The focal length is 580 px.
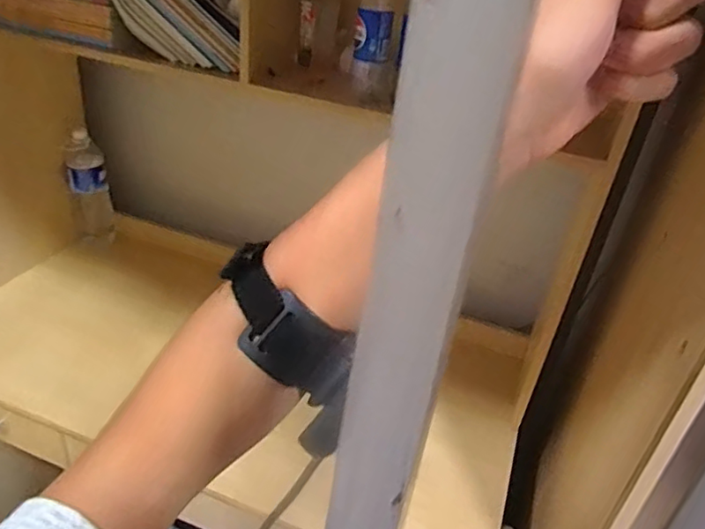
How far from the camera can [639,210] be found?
1037mm

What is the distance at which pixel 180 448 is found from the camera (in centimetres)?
28.0

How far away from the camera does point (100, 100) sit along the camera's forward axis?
1340mm

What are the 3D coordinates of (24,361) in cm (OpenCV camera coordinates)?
(-73.3, 21.8, 129.2)

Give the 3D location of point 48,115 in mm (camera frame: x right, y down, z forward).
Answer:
(-645, -318, 1229)

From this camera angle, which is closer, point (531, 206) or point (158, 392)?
point (158, 392)

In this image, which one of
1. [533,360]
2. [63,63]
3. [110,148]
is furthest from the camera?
[110,148]

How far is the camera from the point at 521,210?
1240mm

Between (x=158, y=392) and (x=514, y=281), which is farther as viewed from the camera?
(x=514, y=281)

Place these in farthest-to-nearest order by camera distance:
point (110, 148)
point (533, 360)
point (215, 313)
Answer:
point (110, 148) > point (533, 360) > point (215, 313)

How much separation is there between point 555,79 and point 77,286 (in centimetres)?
142.3

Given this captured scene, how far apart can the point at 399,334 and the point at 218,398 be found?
17.5 cm

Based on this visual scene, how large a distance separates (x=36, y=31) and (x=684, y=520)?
1.147 m

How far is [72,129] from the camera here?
1.323 m

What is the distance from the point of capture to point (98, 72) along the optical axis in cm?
129.5

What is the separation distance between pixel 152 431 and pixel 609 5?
10.54 inches

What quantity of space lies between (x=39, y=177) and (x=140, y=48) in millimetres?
409

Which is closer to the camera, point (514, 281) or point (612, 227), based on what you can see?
point (612, 227)

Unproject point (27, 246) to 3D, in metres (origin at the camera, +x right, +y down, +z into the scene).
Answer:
(-0.753, -0.042, 1.340)

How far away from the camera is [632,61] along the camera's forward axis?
0.775ft

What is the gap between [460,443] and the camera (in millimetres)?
1074

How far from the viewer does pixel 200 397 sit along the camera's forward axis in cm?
27.5

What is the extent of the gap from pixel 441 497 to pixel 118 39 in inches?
39.32
